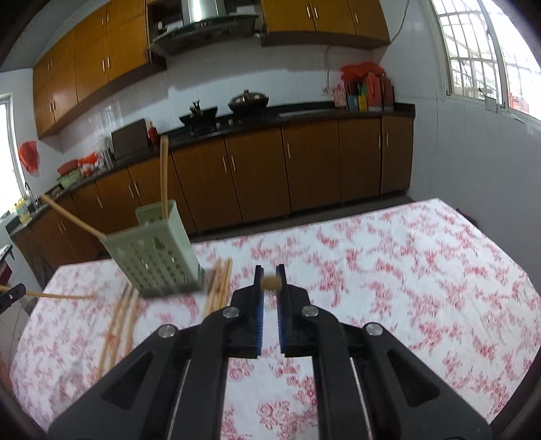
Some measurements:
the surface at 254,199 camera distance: 152 centimetres
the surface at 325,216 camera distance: 161 centimetres
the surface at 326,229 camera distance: 43 centimetres
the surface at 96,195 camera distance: 127 centimetres
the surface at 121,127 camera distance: 153 centimetres
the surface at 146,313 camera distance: 28 centimetres
